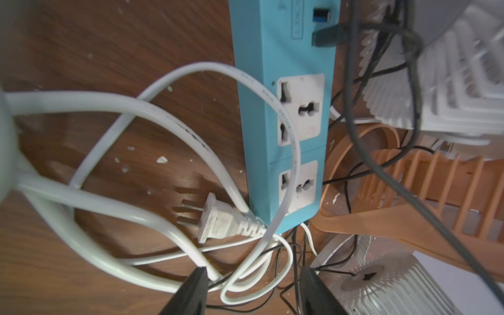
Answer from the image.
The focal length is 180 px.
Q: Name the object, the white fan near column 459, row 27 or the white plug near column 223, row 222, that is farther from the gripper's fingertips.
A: The white fan
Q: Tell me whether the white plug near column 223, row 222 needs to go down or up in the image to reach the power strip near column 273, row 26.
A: Up
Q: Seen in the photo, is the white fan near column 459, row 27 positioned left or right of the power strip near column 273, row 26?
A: Right
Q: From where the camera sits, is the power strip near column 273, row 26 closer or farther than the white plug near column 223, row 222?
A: Closer
